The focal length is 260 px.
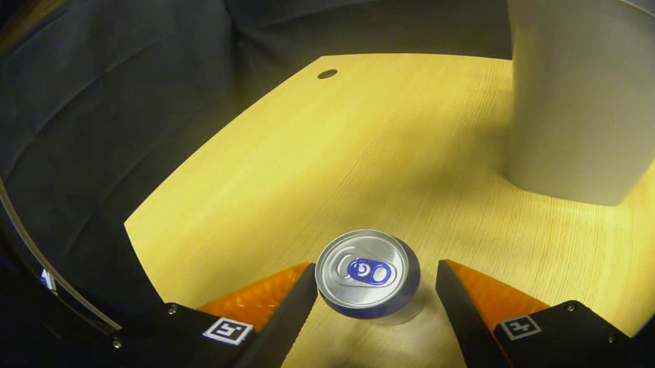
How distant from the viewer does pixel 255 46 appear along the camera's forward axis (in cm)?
70.1

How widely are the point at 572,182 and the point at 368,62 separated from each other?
501 millimetres

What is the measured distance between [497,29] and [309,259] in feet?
2.055

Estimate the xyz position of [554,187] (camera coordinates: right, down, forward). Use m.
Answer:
(0.228, 0.012, 0.178)

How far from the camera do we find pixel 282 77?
0.766 metres

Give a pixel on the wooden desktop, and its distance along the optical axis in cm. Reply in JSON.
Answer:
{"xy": [383, 147], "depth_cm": 32.4}

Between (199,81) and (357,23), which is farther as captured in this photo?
(199,81)

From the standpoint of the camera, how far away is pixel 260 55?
72.6cm

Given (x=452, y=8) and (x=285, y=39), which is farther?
(x=285, y=39)

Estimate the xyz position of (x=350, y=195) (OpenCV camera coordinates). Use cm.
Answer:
(2.7, 1.6, 29.3)

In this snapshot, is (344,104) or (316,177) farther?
(344,104)

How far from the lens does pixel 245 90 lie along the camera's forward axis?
0.854m

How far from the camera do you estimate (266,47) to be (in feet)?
2.260

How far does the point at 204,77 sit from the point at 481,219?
898 mm

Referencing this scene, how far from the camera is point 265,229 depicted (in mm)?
305

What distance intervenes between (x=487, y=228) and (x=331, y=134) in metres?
0.268

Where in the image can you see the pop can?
(367, 275)

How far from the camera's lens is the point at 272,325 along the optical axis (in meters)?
0.088

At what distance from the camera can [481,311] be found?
0.080 metres
